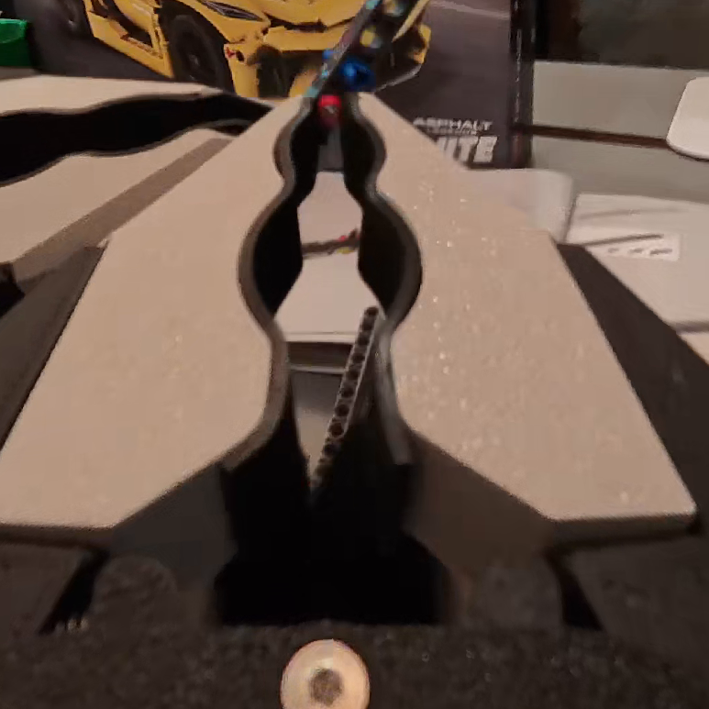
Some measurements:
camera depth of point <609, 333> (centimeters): 8
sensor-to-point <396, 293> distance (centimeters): 10
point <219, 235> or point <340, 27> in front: point <219, 235>
